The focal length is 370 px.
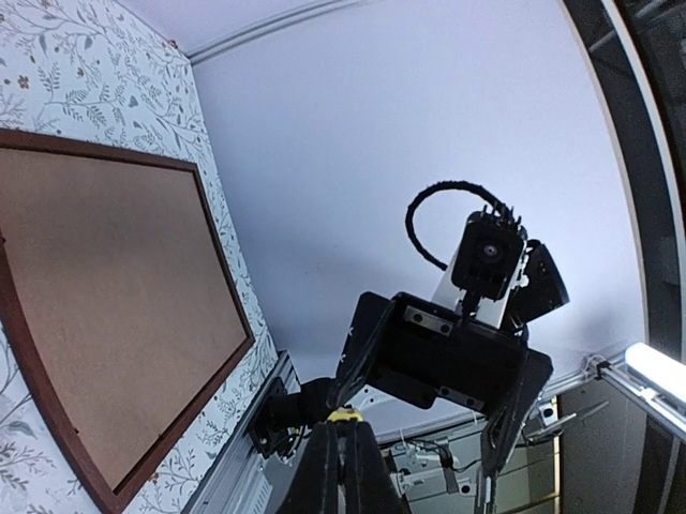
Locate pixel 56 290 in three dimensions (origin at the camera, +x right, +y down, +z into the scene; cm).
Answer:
(-24.1, 3.3, 24.6)

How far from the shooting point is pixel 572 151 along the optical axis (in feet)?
2.351

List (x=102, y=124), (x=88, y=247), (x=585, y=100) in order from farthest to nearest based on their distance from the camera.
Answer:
(x=585, y=100) → (x=102, y=124) → (x=88, y=247)

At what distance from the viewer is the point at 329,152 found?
0.761 metres

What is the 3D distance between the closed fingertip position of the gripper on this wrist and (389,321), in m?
0.149

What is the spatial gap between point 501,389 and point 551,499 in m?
5.541

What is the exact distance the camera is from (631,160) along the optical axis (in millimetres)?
2016

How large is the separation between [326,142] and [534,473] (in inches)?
194.65

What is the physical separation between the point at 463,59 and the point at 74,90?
2.471ft

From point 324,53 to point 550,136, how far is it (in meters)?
0.551

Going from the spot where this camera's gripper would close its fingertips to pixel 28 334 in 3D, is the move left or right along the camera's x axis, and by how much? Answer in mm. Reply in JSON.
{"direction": "left", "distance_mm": 232}

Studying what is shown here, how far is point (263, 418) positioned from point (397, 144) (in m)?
0.597

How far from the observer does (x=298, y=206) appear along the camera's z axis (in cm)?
77.6

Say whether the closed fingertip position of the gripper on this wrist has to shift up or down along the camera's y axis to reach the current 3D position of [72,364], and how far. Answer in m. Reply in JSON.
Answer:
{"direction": "down", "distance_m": 0.042}

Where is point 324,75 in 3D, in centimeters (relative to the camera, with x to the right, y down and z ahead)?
(-3.4, -39.1, 74.6)

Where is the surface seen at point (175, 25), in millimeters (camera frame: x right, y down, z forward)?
(-335, -463, 596)

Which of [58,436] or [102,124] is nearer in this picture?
[58,436]

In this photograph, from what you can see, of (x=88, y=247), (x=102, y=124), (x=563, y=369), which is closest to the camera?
(x=88, y=247)

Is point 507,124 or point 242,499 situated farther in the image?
point 507,124

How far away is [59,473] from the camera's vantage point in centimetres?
18.6

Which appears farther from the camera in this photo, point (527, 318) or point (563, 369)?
point (563, 369)

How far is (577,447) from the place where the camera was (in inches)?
119.43

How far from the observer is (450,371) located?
0.235 m

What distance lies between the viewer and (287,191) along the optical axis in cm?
77.4

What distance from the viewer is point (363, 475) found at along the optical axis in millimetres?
66

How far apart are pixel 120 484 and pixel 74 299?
0.554 feet

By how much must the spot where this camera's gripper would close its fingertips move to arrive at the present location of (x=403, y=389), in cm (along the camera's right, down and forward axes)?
(4.3, 4.2, 14.2)
